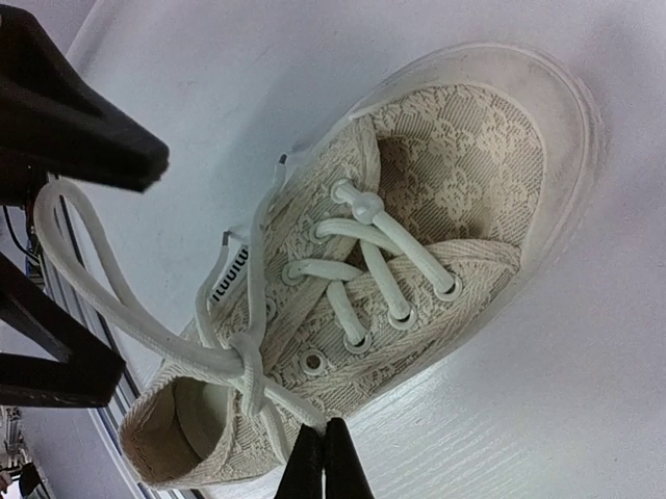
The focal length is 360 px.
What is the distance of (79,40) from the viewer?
1.207ft

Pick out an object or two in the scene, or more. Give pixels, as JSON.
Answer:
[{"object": "white lace", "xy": [157, 333]}]

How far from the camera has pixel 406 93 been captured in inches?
4.26

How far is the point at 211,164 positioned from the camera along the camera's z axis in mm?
217

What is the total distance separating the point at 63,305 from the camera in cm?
31.2

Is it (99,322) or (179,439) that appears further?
(99,322)

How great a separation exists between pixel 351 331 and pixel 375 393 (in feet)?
0.082

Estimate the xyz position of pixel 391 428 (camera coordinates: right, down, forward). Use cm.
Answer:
(3.3, 8.8, 16.0)

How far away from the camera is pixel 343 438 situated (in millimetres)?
80

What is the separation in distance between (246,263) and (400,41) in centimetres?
13.4

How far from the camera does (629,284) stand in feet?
0.366

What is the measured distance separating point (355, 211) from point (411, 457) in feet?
0.420

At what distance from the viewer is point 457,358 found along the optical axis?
146mm

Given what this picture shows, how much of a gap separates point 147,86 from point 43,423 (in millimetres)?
527

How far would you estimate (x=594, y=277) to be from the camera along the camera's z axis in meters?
0.119

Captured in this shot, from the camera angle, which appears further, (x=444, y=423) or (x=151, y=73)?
(x=151, y=73)

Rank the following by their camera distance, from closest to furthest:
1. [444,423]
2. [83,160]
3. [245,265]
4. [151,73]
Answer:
1. [83,160]
2. [245,265]
3. [444,423]
4. [151,73]

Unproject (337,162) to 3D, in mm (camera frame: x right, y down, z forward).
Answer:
(4, -30, 121)
